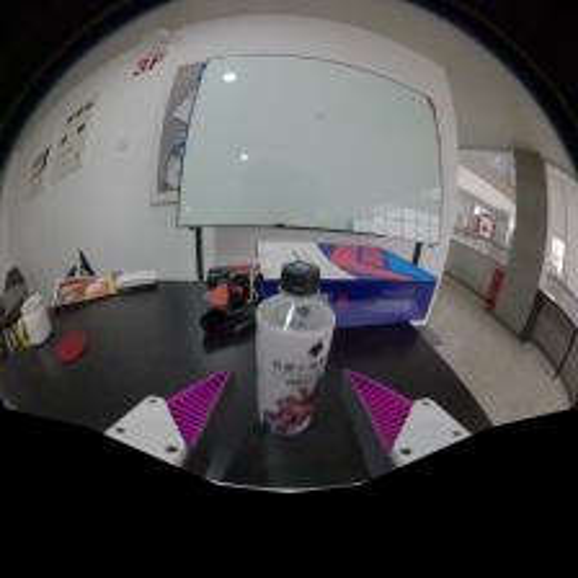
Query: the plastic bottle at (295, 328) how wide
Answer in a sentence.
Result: The width of the plastic bottle at (295, 328) is 5.9 centimeters.
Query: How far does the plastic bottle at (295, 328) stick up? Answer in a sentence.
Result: The plastic bottle at (295, 328) stands 18.9 centimeters high.
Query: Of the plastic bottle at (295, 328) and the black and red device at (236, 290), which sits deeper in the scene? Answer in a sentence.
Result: Of the plastic bottle at (295, 328) and the black and red device at (236, 290), the one with the larger depth is the black and red device.
